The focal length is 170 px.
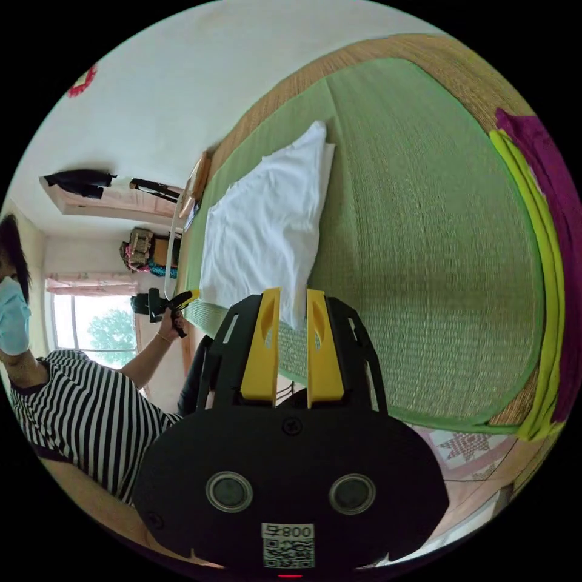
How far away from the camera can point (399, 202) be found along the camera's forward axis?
0.174m

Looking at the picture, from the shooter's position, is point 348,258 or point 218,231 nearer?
point 348,258

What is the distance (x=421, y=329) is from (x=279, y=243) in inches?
10.55

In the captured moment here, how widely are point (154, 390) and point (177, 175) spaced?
13.940ft

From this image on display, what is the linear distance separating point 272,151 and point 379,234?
42.3 cm

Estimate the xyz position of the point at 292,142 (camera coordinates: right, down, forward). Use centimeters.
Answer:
(-0.3, -38.1, 32.6)

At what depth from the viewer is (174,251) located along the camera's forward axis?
2489mm

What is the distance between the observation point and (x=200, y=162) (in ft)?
2.652

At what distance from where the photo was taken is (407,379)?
152 mm

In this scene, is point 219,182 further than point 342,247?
Yes

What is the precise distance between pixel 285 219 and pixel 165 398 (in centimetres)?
480.8

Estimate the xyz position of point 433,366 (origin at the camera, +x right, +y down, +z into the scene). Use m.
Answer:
(0.148, 0.076, 0.134)

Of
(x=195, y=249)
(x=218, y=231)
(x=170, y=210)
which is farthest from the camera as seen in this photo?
(x=170, y=210)

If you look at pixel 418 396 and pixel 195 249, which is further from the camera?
pixel 195 249

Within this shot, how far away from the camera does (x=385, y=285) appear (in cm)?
18.5

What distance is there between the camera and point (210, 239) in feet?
2.040

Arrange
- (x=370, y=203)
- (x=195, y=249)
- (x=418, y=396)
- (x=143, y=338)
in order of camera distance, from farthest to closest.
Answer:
(x=143, y=338) → (x=195, y=249) → (x=370, y=203) → (x=418, y=396)

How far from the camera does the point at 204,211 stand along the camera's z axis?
796 millimetres

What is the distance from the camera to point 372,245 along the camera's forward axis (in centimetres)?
19.9

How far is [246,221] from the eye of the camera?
16.80 inches

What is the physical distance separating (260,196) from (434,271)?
0.405 metres

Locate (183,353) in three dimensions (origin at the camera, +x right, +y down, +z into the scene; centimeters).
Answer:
(-254.7, 135.5, 334.9)

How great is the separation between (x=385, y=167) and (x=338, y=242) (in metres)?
0.137
